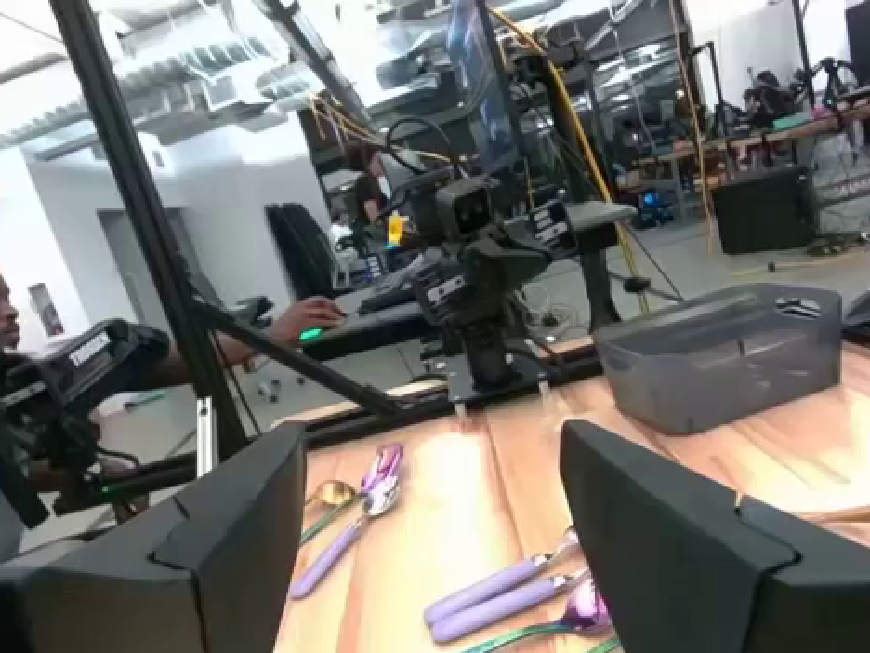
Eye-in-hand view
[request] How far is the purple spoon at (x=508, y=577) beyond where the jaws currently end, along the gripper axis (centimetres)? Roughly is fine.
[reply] 24 centimetres along the approach axis.
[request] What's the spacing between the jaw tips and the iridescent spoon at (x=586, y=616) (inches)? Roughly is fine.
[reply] The iridescent spoon at (x=586, y=616) is 12 inches away.
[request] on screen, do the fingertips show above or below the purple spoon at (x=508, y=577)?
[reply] In the image, the fingertips are above the purple spoon at (x=508, y=577).
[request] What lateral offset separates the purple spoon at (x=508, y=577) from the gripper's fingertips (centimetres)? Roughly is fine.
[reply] Roughly 7 centimetres right for the purple spoon at (x=508, y=577).
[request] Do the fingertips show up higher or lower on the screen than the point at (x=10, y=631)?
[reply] The fingertips are higher in the shot.
